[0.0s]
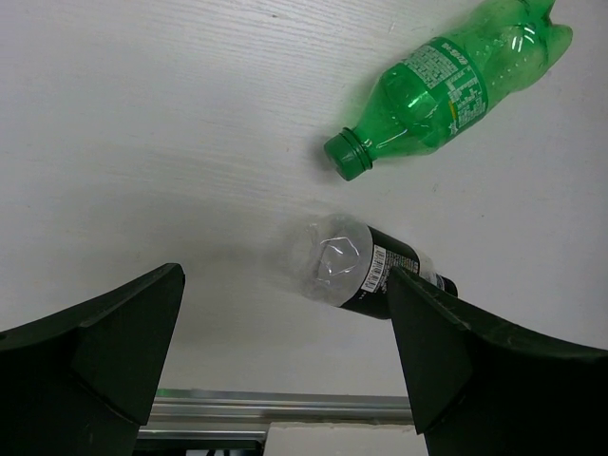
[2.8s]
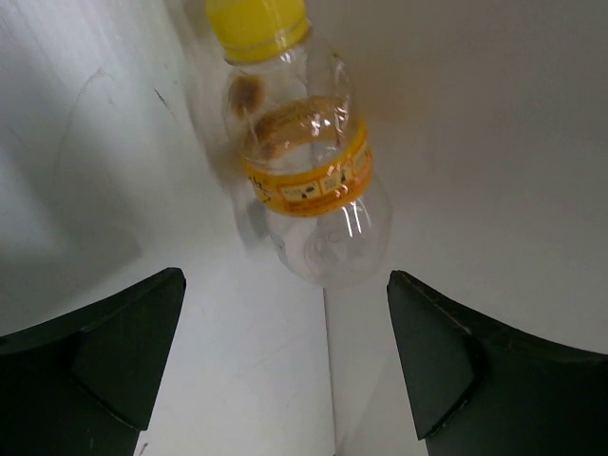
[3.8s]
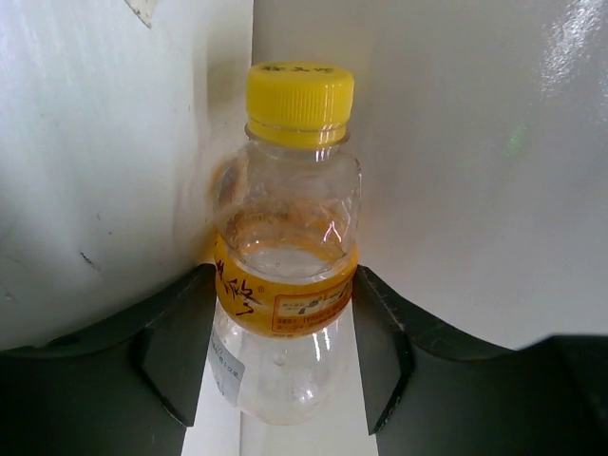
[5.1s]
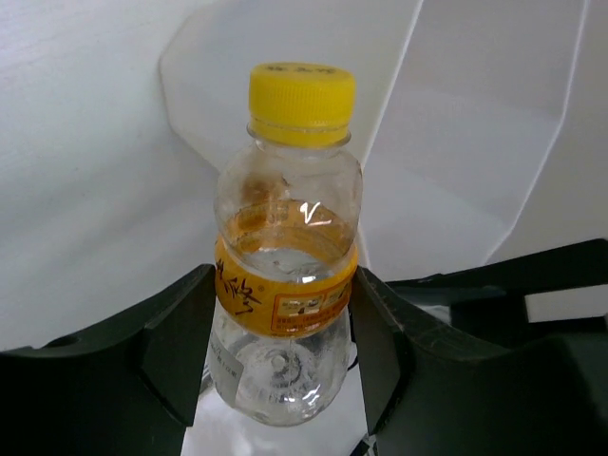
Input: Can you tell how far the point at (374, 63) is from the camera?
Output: 8.1 inches
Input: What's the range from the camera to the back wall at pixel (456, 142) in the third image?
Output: 5.4 inches
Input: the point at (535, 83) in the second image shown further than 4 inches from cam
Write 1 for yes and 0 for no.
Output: 1
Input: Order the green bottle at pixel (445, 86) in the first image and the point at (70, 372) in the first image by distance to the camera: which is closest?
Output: the point at (70, 372) in the first image
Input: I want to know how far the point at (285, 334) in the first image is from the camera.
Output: 12.3 inches
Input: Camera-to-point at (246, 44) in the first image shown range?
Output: 9.5 inches
